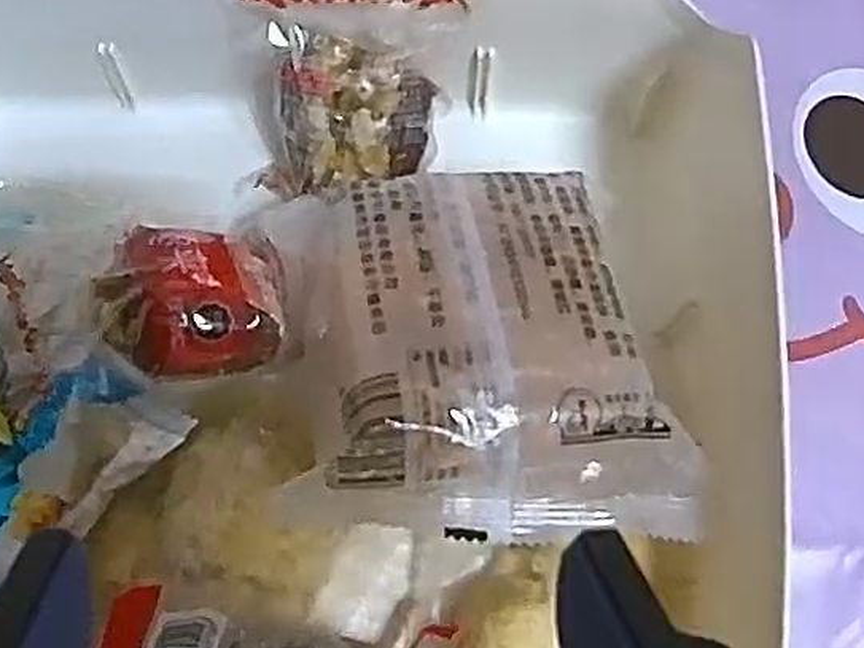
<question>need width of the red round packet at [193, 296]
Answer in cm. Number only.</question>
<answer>4.9</answer>
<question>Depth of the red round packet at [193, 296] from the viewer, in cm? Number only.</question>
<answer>25.2</answer>
